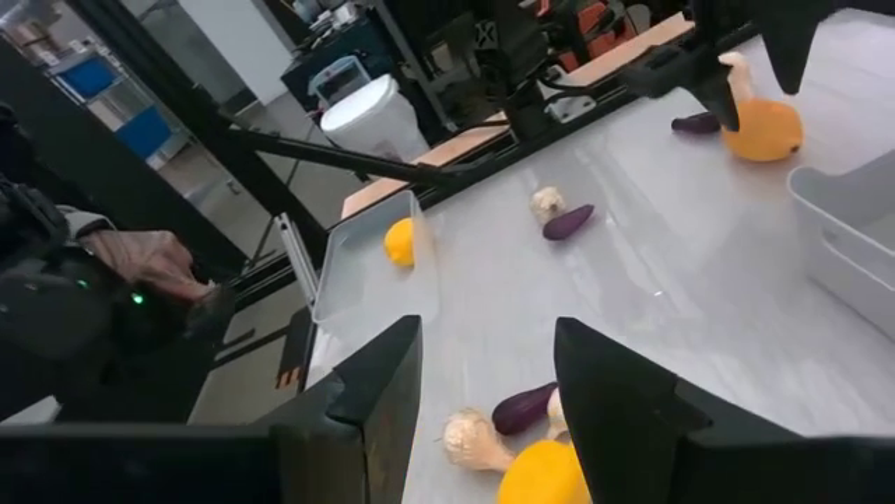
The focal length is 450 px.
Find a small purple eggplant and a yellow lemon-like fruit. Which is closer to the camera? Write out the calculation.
Small purple eggplant: pixel (520, 410), depth ≈ 33.5 cm
Yellow lemon-like fruit: pixel (399, 237), depth ≈ 53.5 cm
Depths: 33.5 < 53.5
Closer: small purple eggplant
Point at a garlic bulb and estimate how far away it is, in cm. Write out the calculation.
Pixel: (477, 450)
Opposite edges: (452, 414), (489, 469)
Size in the image = sqrt((489 - 452)^2 + (469 - 414)^2) = 66 px
True size ≈ 4.5 cm
Distance = focal length * true size / size in the image = 450 * 4.5 / 66 = 30.7 cm
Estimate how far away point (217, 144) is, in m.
0.575
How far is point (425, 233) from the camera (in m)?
0.565
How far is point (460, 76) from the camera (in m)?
2.727
